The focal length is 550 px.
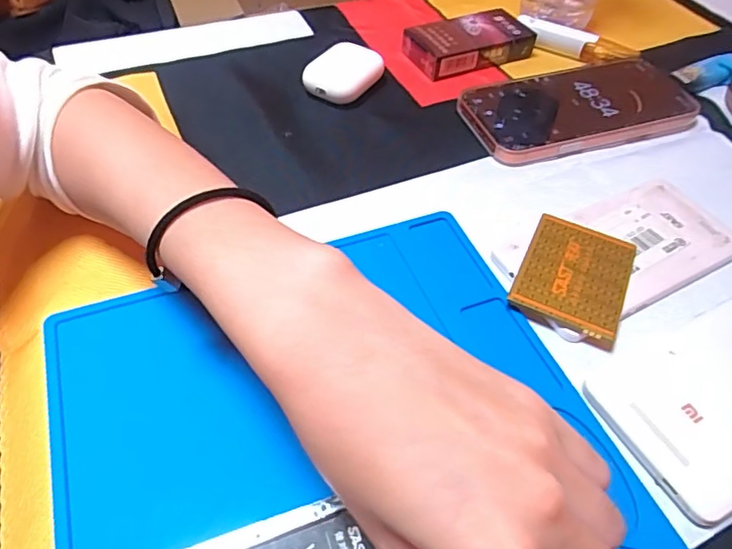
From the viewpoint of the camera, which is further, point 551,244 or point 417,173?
point 417,173

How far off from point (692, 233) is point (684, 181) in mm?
55

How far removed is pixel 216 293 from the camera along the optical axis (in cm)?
18.3

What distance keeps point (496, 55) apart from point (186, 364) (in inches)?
13.70

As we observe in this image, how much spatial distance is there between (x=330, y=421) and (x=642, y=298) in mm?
213

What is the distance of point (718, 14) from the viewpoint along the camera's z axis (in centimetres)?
52.5

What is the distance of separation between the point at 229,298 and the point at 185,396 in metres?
0.102

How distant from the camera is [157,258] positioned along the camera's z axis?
216 millimetres

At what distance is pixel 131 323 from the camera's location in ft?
0.908

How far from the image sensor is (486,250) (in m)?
0.317

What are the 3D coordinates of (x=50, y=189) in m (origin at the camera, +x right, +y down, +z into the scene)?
(-0.163, -0.044, 0.283)

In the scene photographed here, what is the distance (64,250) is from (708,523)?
1.114 feet

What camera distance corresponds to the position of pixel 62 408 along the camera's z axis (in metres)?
0.247

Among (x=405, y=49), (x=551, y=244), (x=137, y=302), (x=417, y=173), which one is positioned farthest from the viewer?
(x=405, y=49)

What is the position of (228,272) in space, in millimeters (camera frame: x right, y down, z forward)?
(-46, -1, 182)

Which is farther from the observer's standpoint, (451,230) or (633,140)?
(633,140)

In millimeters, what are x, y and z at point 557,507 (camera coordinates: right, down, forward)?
(52, 63, 149)

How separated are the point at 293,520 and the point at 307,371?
8.9 cm

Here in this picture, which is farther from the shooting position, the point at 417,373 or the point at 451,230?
the point at 451,230

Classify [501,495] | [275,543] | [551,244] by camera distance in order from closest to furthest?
[501,495] < [275,543] < [551,244]

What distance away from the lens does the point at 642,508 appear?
227 mm

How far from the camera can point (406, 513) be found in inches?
5.99

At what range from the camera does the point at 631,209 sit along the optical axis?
1.112 ft
